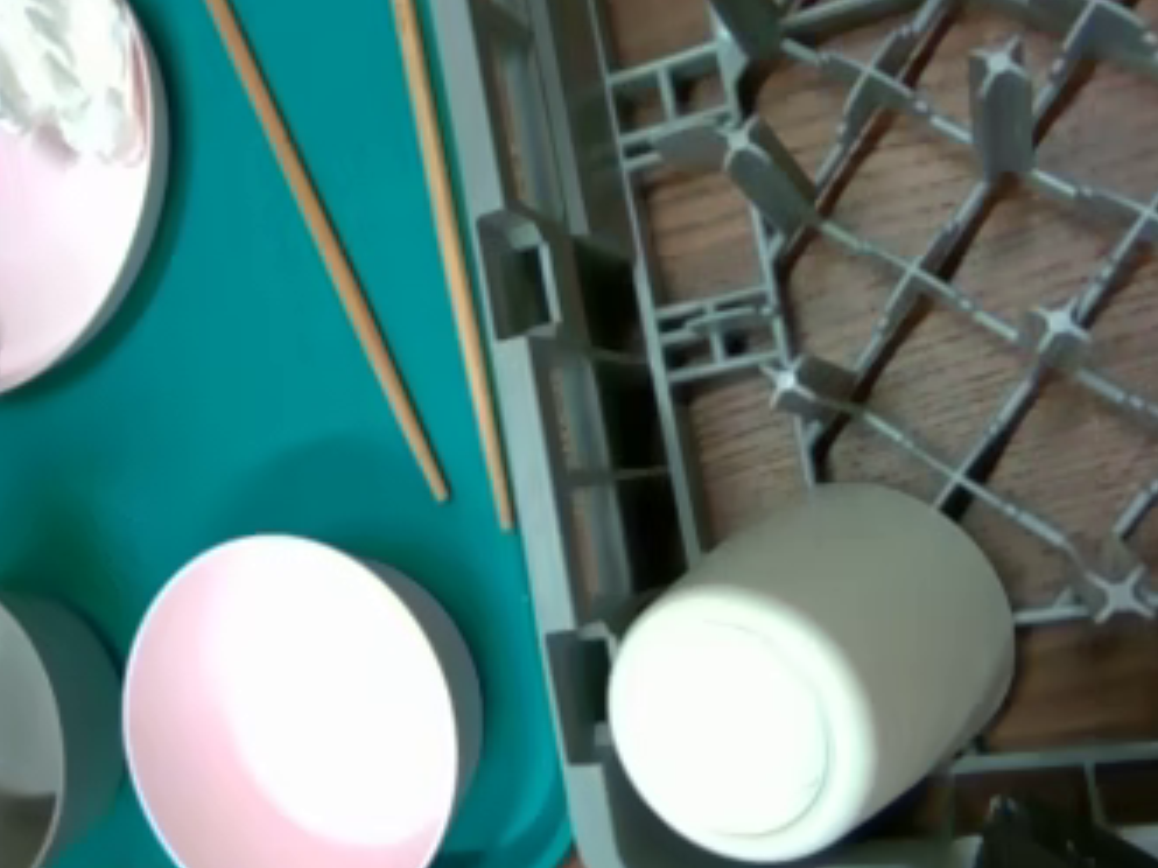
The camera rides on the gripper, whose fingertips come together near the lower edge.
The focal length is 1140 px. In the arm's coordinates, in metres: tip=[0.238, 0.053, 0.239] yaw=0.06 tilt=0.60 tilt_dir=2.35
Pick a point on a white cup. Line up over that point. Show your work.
White cup: pixel (816, 663)
Spot straight below the gripper: (759, 623)
Error right in the picture ~ 0.010 m
Error up in the picture ~ -0.007 m
Picture right, in the arm's axes = (cos(yaw), sin(yaw)) = (cos(0.06), sin(0.06)) = (0.998, 0.060)
Picture up, in the arm's axes = (-sin(yaw), cos(yaw)) = (-0.060, 0.998)
Move = error right * picture right + error up * picture up = 0.010 * (0.998, 0.060) + (-0.007) * (-0.060, 0.998) = (0.010, -0.006) m
Target = tip + move = (0.238, 0.053) + (0.010, -0.006) = (0.248, 0.047) m
Distance to move = sqrt(0.010**2 + (-0.006)**2) = 0.012 m
Lined up before the move (within 0.02 m)? 0.012 < 0.02, so yes
